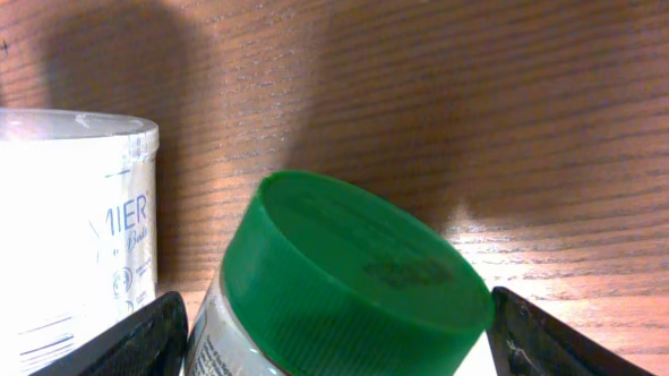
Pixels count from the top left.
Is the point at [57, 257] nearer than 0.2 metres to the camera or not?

Yes

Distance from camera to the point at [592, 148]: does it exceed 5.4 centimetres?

Yes

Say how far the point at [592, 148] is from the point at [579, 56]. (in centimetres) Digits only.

2.8

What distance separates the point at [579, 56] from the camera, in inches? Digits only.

4.2

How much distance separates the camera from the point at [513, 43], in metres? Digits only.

0.109

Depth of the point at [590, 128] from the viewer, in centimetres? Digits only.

10.9

